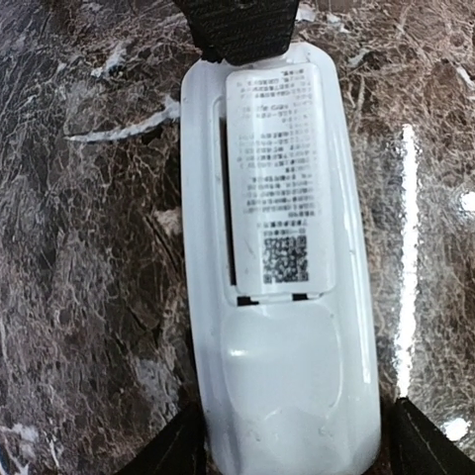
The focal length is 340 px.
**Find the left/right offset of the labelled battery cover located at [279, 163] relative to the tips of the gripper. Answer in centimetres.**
Left 0.5 centimetres

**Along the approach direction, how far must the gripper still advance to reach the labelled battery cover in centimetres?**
1.5 centimetres

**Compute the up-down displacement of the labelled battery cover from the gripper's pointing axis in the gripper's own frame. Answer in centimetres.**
Up 7.1 centimetres

